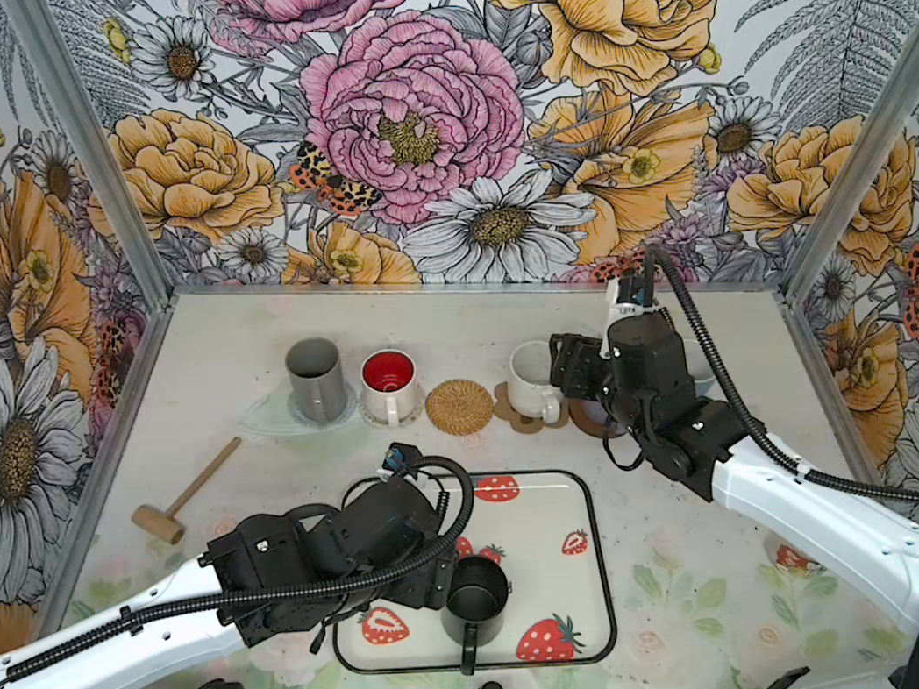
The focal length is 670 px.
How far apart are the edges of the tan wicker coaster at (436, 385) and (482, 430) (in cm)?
10.8
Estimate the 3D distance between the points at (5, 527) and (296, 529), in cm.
55.3
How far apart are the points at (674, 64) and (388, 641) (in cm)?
88.8
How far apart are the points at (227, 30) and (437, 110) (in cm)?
31.4
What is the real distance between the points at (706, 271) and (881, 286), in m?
0.30
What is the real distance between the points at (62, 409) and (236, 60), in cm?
56.6
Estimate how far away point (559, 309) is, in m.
1.22
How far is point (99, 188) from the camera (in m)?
1.07
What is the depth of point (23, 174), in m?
0.89
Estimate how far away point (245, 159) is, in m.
1.08
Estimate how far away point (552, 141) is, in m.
1.06
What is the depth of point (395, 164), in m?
1.08
